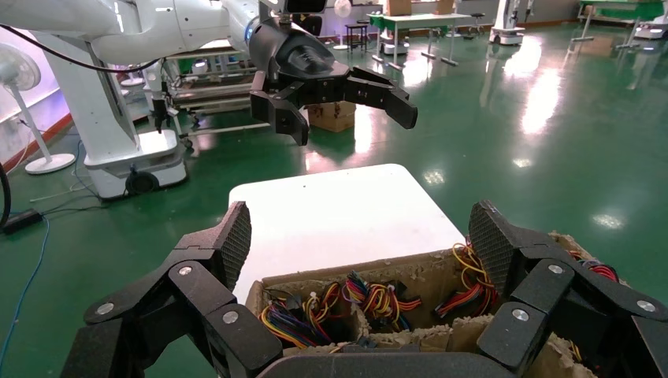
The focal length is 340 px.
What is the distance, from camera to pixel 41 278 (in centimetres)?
169.4

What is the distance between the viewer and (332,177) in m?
1.091

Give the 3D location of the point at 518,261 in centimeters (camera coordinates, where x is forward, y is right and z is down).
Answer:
(10.9, 5.8, 2.2)

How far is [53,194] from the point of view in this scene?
2.343 metres

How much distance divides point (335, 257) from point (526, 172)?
1960 mm

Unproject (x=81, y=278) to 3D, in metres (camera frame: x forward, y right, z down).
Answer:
(1.686, -1.262, 0.424)

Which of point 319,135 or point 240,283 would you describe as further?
point 319,135

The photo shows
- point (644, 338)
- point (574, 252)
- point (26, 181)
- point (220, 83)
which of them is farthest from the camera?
point (220, 83)

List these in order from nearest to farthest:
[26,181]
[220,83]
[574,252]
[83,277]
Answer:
[574,252] → [83,277] → [26,181] → [220,83]

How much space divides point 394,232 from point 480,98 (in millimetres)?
3114

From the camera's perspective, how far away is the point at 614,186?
2089 millimetres

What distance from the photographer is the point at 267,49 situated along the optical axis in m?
0.371

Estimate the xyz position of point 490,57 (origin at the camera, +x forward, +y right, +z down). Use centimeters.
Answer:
(485.6, 219.1, -193.3)

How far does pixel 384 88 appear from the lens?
1.102 feet

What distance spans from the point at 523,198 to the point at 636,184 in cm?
73.5

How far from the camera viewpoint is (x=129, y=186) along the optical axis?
2.199m

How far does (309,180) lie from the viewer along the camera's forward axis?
108.8 cm

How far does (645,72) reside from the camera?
394.6cm

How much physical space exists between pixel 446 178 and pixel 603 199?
2.914 ft

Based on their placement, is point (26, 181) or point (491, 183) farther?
point (26, 181)

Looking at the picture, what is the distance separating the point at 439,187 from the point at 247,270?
1668 millimetres

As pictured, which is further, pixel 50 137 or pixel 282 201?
pixel 50 137

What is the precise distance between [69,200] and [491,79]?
13.688ft
